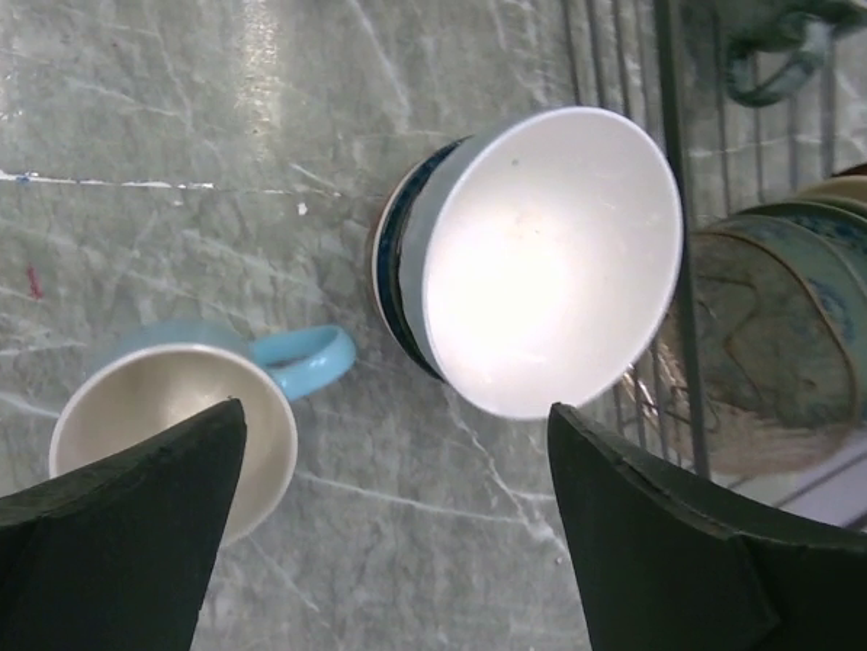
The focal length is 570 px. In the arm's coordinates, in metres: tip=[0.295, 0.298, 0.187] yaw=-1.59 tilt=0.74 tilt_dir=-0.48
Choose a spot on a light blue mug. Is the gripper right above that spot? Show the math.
Light blue mug: at (156, 390)
Where the gripper would land: (323, 349)
Offset right in the picture ≈ -0.067 m
Offset up in the picture ≈ -0.033 m
Picture right, in the arm's axes = (cos(yaw), sin(yaw)) = (cos(-1.59), sin(-1.59)) = (-0.019, -1.000)
Picture up, in the arm's axes = (-sin(yaw), cos(yaw)) = (1.000, -0.019)
Move = offset right × picture right + offset up × picture up = -0.067 × (-0.019, -1.000) + (-0.033) × (1.000, -0.019) = (-0.032, 0.068) m
Goal = tip + move = (0.295, 0.298) + (-0.032, 0.068) = (0.263, 0.366) m
Distance to move = √((-0.032)² + 0.068²) = 0.075 m
Lined up (within 0.02 m)? 0.075 ≥ 0.02, so no
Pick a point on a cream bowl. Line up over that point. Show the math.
Cream bowl: at (548, 262)
Where the gripper would land: (323, 349)
Offset right in the picture ≈ 0.102 m
Offset up in the picture ≈ 0.030 m
Picture right, in the arm's axes = (cos(yaw), sin(yaw)) = (cos(-1.59), sin(-1.59)) = (-0.019, -1.000)
Picture up, in the arm's axes = (-sin(yaw), cos(yaw)) = (1.000, -0.019)
Move = offset right × picture right + offset up × picture up = 0.102 × (-0.019, -1.000) + 0.030 × (1.000, -0.019) = (0.028, -0.103) m
Goal = tip + move = (0.295, 0.298) + (0.028, -0.103) = (0.323, 0.195) m
Distance to move = √(0.028² + (-0.103)²) = 0.107 m
Lined up already (within 0.02 m)? 0.107 ≥ 0.02, so no
